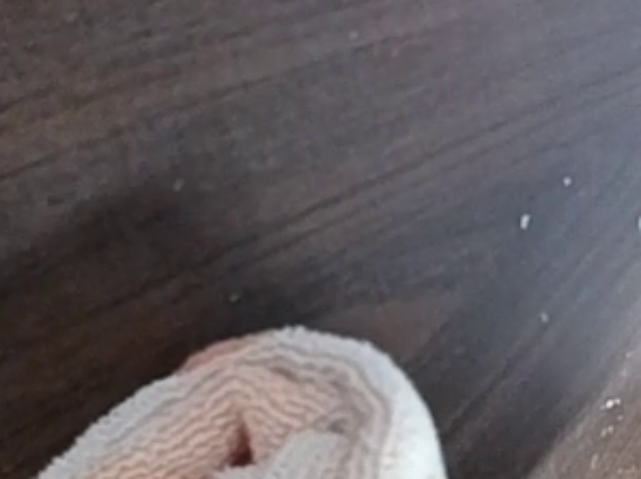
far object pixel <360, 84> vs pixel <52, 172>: pixel <360, 84>
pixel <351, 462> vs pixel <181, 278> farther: pixel <181, 278>
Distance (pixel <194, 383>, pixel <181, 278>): 1.9 centimetres
